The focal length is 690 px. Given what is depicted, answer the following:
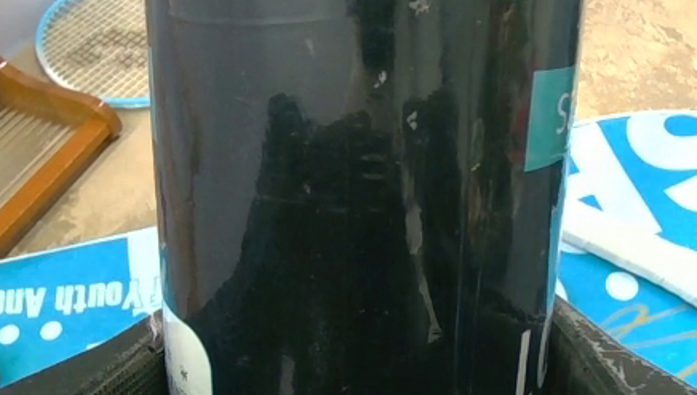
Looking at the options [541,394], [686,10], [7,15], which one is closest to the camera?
[541,394]

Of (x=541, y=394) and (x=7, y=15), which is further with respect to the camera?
(x=7, y=15)

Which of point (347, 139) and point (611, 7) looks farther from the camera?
point (611, 7)

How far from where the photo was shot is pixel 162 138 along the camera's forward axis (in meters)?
0.094

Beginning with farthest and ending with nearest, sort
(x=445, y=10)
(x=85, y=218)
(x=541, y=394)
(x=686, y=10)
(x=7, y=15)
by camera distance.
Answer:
(x=7, y=15)
(x=686, y=10)
(x=85, y=218)
(x=541, y=394)
(x=445, y=10)

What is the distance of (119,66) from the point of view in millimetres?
629

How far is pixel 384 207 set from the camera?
8.2 cm

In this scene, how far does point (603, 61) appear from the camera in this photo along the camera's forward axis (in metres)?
0.541

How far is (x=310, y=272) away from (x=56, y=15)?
2.313ft

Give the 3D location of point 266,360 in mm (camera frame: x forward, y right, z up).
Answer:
(90, -10, -21)

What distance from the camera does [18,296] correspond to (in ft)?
1.447

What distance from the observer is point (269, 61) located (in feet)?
0.260

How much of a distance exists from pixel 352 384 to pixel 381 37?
0.143 ft

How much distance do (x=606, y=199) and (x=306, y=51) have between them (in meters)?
0.406

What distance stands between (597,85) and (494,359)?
18.81 inches

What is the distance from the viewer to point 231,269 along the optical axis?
0.293ft

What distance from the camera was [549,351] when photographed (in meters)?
0.117

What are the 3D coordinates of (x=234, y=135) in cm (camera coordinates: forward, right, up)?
(8.4, -1.3, 0.7)

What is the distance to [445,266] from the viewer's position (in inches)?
3.37

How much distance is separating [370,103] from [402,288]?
2.3cm

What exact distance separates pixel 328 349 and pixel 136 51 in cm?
60.1

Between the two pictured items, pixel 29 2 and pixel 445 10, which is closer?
pixel 445 10

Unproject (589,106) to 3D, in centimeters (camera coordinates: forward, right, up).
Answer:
(51.2, 18.5, 7.0)
